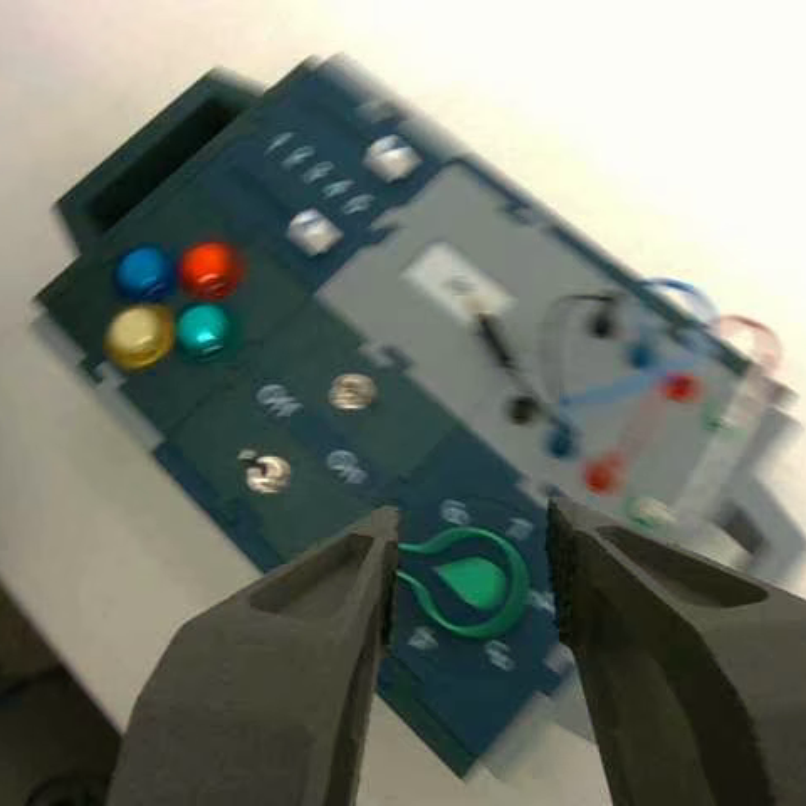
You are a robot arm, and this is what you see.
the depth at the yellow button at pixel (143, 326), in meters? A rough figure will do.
0.34 m
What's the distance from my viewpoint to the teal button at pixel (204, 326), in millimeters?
338 mm
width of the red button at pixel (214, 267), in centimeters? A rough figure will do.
3 cm
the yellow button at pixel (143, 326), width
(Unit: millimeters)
31 mm
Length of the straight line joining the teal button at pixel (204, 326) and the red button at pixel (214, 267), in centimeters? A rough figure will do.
3 cm
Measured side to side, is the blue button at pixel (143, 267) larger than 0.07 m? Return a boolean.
false
